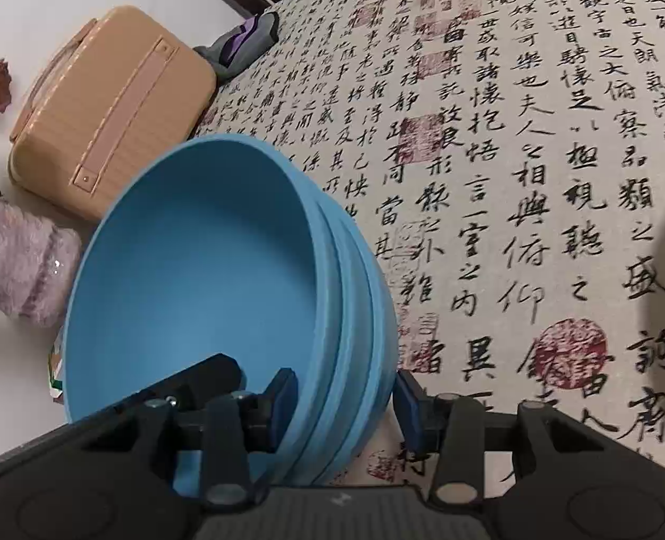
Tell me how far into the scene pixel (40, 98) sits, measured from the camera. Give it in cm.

38.0 centimetres

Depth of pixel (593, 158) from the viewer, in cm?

20.3 centimetres

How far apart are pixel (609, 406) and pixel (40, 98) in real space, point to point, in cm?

65.2 centimetres

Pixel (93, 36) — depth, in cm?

40.2 centimetres

